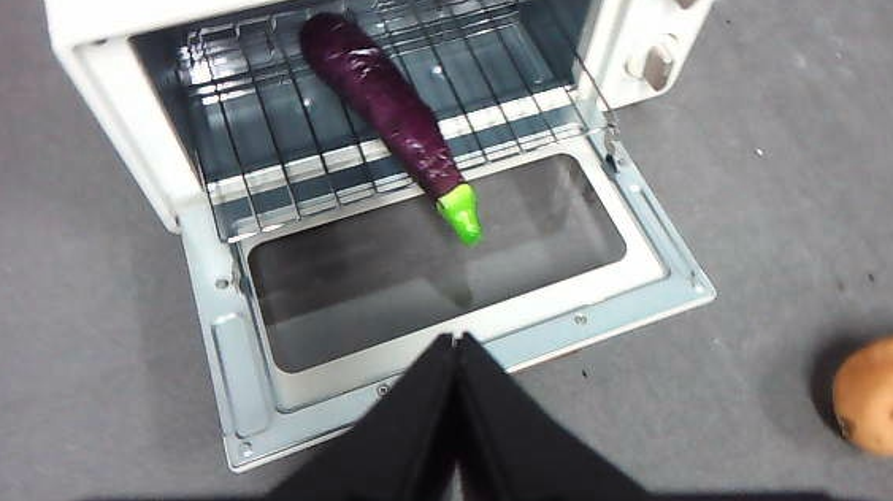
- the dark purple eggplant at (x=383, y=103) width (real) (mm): 33
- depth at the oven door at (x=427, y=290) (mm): 476
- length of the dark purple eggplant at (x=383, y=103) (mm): 152
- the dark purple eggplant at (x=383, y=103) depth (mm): 403
